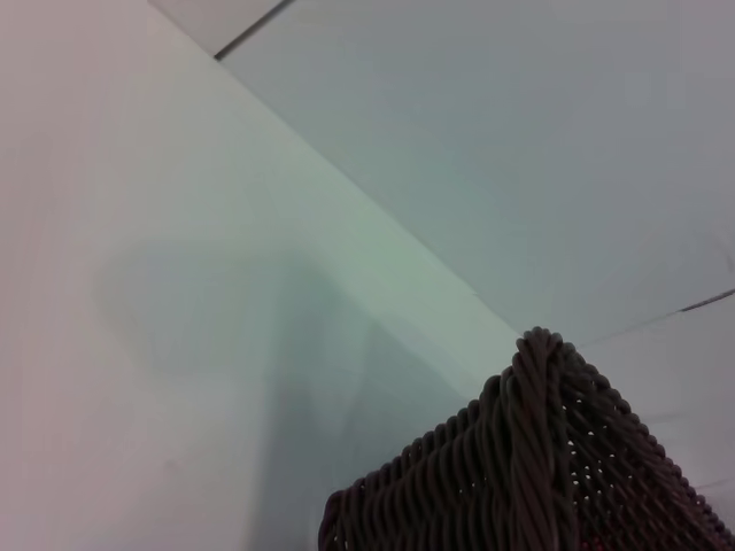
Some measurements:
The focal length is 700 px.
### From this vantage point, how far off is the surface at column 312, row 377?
Seen from the camera, the surface at column 312, row 377 lies at a depth of 32.2 cm.

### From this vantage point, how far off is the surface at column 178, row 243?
Seen from the camera, the surface at column 178, row 243 lies at a depth of 28.7 cm.

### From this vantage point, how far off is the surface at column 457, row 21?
Seen from the camera, the surface at column 457, row 21 lies at a depth of 35.2 cm.

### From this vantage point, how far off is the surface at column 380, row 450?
Seen from the camera, the surface at column 380, row 450 lies at a depth of 34.0 cm.

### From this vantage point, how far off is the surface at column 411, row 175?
Seen from the camera, the surface at column 411, row 175 lies at a depth of 43.3 cm.

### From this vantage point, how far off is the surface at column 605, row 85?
Seen from the camera, the surface at column 605, row 85 lies at a depth of 38.2 cm.

